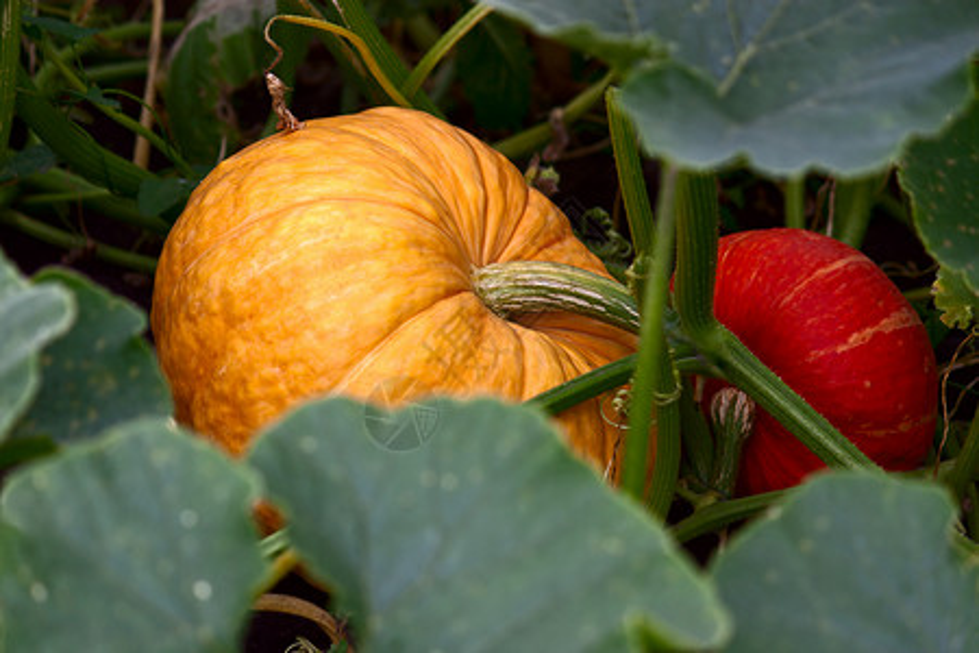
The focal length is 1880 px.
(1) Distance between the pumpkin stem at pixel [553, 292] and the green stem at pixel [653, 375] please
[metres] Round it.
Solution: 0.3
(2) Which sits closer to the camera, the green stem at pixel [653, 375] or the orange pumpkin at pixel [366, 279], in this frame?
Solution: green stem
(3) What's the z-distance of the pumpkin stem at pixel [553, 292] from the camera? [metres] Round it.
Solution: 1.3
